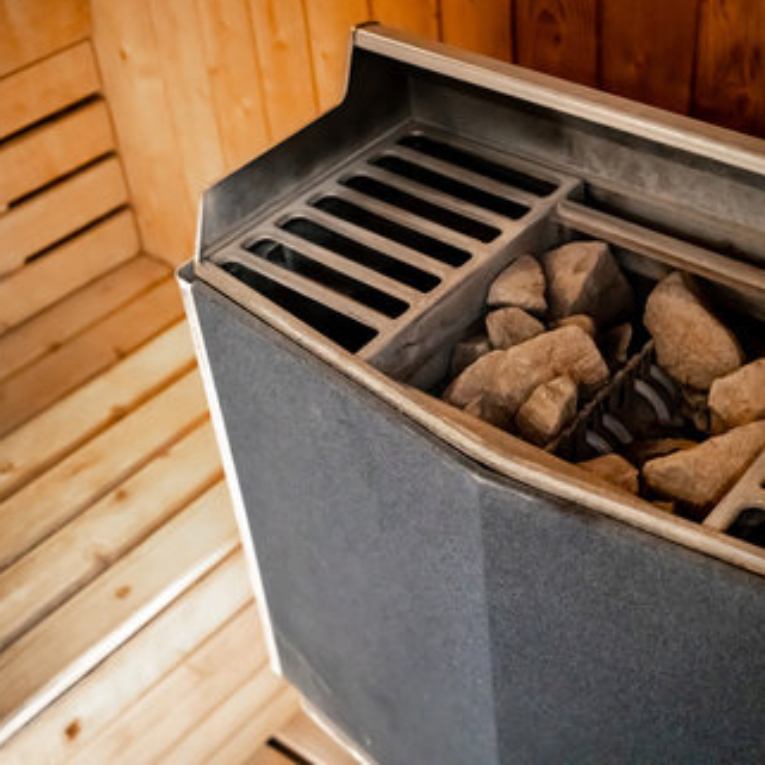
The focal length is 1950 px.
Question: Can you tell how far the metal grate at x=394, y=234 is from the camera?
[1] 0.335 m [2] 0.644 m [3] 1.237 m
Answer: [3] 1.237 m

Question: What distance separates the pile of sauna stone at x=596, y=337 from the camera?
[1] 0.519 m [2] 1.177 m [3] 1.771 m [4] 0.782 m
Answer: [2] 1.177 m

